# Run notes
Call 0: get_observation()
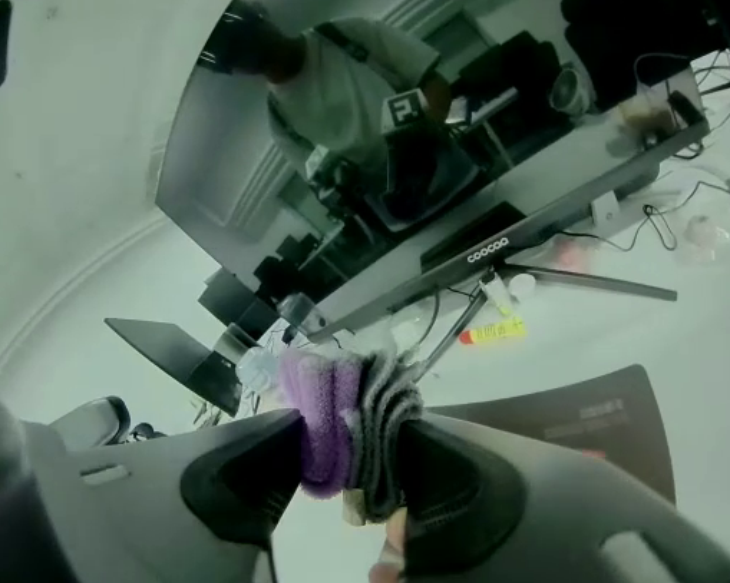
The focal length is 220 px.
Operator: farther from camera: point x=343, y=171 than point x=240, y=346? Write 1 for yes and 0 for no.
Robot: 0
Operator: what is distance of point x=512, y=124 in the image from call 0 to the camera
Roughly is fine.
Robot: 5 inches
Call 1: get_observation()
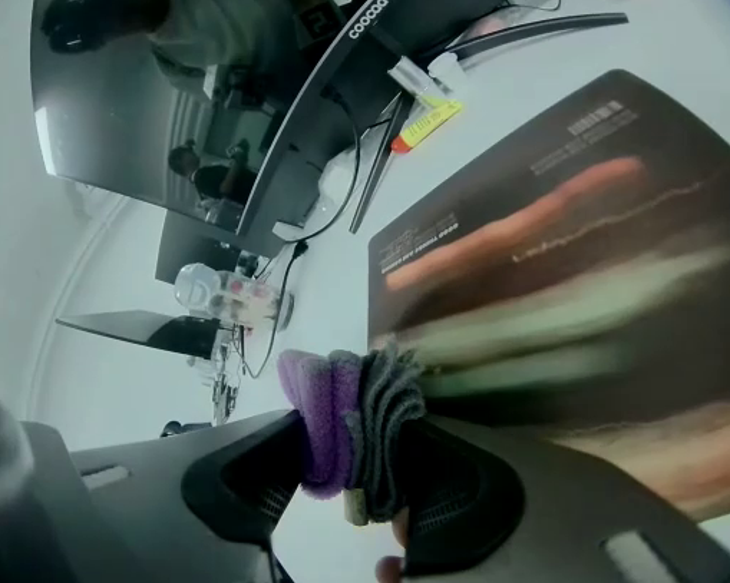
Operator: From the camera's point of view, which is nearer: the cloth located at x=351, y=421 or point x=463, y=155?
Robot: The cloth located at x=351, y=421
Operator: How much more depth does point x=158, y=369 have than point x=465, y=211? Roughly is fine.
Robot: 64 inches
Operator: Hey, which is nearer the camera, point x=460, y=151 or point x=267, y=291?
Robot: Point x=460, y=151
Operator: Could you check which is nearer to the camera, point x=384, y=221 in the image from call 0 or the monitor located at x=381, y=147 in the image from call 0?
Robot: The monitor located at x=381, y=147 in the image from call 0
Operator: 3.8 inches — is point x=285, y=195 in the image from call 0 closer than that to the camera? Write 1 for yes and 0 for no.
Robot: 0
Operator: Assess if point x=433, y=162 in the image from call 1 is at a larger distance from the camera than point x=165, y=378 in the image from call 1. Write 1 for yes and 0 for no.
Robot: 0
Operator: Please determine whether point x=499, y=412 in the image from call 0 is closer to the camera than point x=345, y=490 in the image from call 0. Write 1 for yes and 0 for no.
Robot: 0
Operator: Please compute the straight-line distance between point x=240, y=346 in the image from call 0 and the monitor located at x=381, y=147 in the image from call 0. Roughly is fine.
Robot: 36 inches
